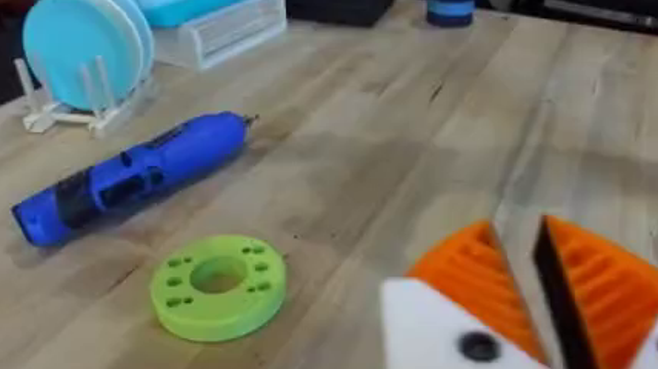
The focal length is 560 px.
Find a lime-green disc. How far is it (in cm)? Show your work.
Location: (217, 282)
Opposite edges: (151, 288), (285, 288)
Apparent size = 285 - 151 = 134 px
Real size ≈ 8.9 cm
Distance = focal length * real size / apparent size = 560 * 8.9 / 134 = 37.2 cm
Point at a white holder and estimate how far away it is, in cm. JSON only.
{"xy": [46, 111], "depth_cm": 58.1}
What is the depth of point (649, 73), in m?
0.75
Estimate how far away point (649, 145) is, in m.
0.59
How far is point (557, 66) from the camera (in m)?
0.75
